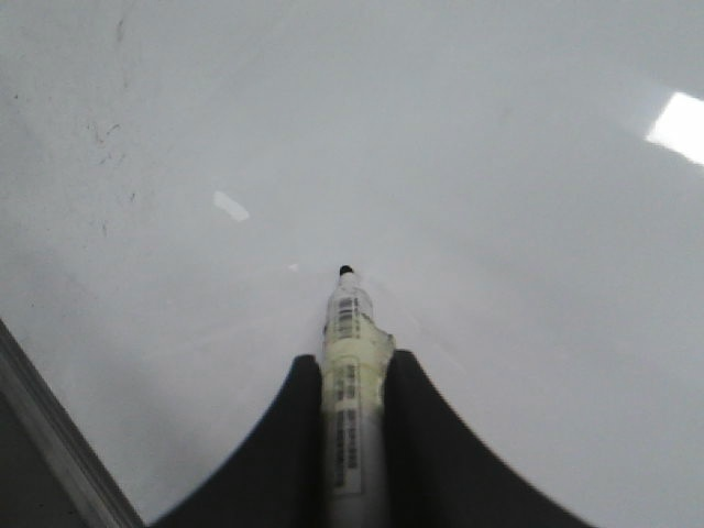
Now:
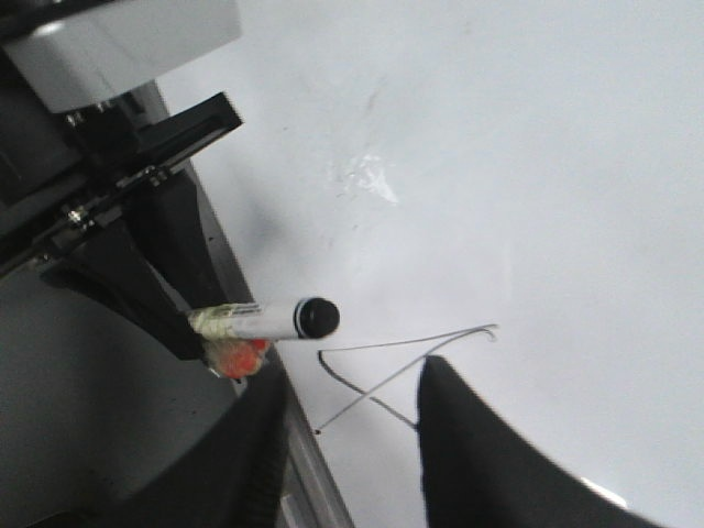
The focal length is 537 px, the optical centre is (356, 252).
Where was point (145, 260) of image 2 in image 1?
out of view
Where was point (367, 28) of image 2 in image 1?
out of view
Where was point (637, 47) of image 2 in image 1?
out of view
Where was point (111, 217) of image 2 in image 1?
out of view
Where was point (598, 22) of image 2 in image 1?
out of view
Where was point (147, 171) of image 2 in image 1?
out of view
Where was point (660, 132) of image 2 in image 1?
out of view
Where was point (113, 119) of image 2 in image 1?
out of view
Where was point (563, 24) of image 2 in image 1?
out of view
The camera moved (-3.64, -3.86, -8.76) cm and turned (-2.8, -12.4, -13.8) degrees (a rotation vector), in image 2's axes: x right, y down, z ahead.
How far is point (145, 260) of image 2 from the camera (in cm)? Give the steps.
Same point in image 1: out of view, so can't triangulate
Depth by eye: about 22.3 cm
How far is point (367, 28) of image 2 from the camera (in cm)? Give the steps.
Same point in image 1: out of view, so can't triangulate
Depth by eye: about 37.6 cm
